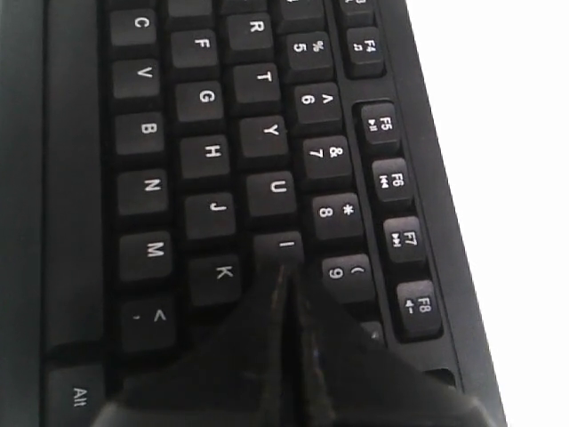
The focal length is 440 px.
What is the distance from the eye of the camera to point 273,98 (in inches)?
5.59

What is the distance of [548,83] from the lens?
0.580 ft

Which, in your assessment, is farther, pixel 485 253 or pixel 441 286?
pixel 485 253

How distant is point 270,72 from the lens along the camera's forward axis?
144 millimetres

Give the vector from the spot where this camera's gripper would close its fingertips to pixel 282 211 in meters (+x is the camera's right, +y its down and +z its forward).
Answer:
(-0.002, -0.029, 0.012)

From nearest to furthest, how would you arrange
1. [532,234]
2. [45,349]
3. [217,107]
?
[45,349] → [217,107] → [532,234]

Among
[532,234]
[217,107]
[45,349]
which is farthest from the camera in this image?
[532,234]

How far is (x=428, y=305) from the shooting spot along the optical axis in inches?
5.06

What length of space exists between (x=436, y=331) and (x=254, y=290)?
0.202 ft

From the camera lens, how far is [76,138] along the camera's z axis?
0.135m

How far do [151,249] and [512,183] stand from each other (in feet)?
0.430

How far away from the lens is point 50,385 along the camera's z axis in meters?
0.116

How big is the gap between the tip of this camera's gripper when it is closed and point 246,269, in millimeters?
19

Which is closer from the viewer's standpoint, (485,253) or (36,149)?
(36,149)

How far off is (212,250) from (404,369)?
2.94 inches

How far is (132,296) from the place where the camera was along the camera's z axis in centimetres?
12.4

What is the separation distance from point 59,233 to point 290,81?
0.279 ft

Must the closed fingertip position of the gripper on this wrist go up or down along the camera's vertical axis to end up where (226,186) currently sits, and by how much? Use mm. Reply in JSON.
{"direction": "up", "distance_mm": 37}

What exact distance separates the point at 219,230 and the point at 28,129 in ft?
0.222

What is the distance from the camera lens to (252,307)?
0.089m

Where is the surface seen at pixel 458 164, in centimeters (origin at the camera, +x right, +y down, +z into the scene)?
(6.5, -1.2, 16.3)

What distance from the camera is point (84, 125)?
13.6 cm

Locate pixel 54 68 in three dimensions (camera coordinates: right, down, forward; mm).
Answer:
(-73, -41, 141)

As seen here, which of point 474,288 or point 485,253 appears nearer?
point 474,288

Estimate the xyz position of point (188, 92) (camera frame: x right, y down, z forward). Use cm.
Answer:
(-3.1, -3.3, 14.0)

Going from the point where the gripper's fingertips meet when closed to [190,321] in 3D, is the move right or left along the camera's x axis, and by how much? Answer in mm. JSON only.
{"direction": "left", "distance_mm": 28}

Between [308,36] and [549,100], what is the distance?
102mm
